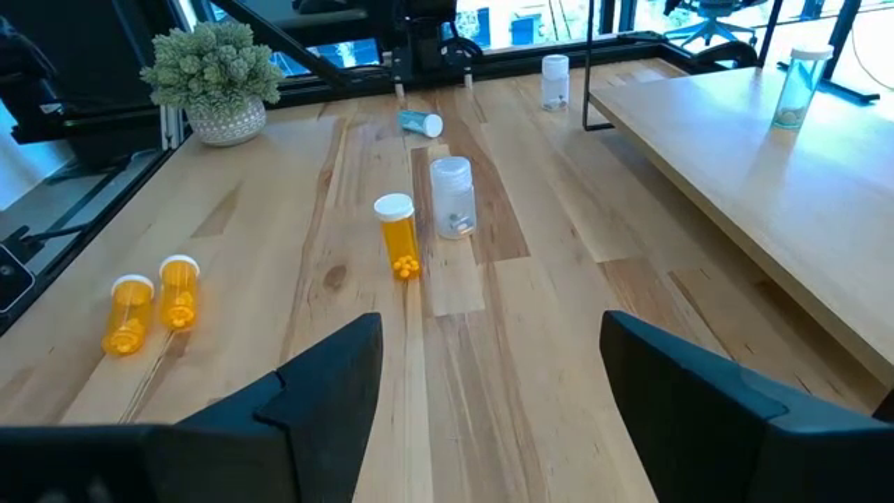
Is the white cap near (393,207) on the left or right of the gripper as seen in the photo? From what I can see, left.
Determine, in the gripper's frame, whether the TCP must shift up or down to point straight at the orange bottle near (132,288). You'd move down.
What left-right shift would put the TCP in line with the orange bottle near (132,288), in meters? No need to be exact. Looks like 0.25 meters to the left.
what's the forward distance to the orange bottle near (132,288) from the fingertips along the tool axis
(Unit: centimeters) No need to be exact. Still 20 centimeters.
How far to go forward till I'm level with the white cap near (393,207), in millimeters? 206 millimeters in the pointing direction.
